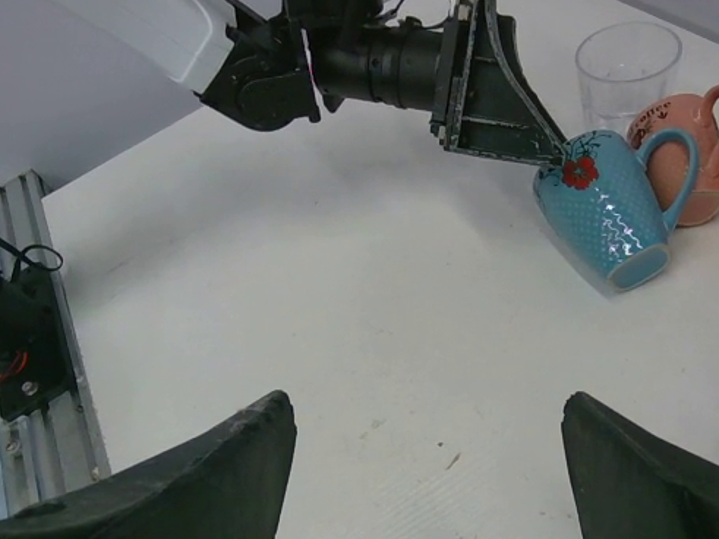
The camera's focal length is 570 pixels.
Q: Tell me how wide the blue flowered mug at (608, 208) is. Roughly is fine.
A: Roughly 0.11 m.
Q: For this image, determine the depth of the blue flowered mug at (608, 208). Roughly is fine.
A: Roughly 0.40 m.
